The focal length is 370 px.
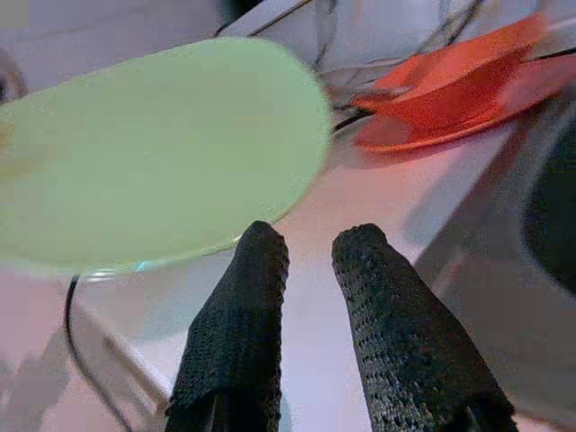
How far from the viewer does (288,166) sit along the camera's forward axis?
0.192 meters

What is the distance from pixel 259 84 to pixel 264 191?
0.364ft

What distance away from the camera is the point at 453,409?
0.051 meters

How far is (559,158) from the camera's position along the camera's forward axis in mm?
270

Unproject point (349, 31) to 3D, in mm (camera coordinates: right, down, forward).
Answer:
(102, -294, 586)

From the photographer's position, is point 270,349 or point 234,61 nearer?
point 270,349

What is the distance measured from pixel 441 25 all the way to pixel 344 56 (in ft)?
0.567

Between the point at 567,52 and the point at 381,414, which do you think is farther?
the point at 567,52

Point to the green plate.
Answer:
[154, 153]

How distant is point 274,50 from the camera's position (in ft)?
0.886

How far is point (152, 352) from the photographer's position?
248mm

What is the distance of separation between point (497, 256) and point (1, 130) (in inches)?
12.10

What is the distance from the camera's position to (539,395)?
0.118 m

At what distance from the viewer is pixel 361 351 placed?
0.249 ft

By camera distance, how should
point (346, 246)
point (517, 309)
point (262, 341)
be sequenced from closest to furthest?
point (262, 341) → point (346, 246) → point (517, 309)

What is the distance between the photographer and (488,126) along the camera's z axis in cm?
32.0

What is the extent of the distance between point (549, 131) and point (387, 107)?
131mm

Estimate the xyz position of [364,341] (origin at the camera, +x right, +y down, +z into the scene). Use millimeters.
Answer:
(16, 26, 73)
